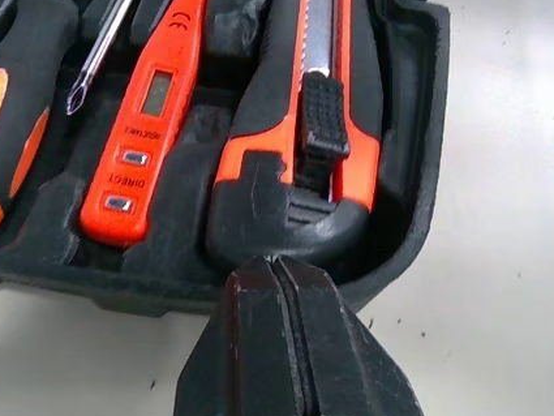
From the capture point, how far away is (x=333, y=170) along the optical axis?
4.86 inches

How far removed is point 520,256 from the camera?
141 millimetres

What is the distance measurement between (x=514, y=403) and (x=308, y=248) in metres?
0.061

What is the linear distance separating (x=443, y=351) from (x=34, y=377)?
0.309 ft

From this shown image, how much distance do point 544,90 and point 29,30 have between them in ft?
0.519

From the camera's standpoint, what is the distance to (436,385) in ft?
0.390

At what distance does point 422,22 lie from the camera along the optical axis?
6.15 inches

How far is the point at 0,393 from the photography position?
0.103m

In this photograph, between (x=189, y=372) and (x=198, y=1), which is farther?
(x=198, y=1)

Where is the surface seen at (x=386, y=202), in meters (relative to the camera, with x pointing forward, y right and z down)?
(0.125, 0.026, -0.001)

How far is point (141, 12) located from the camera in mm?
154

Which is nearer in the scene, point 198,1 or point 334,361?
point 334,361

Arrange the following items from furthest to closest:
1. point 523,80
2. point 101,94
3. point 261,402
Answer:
point 523,80 → point 101,94 → point 261,402

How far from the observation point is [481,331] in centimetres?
12.8

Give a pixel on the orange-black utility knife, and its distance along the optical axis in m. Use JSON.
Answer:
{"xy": [361, 154], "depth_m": 0.125}

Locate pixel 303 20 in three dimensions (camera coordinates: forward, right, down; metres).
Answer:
(0.149, 0.007, -0.053)

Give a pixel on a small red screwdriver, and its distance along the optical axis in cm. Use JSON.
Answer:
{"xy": [145, 114], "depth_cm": 13.3}

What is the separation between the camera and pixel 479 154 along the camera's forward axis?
0.159 metres

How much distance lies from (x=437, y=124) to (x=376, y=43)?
0.120 ft
